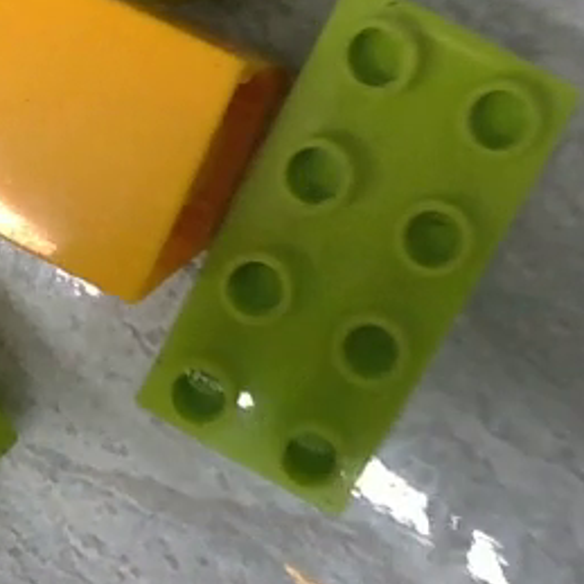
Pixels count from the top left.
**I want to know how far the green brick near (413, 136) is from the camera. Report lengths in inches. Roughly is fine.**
~4 inches.

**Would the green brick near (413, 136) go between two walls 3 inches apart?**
Yes.

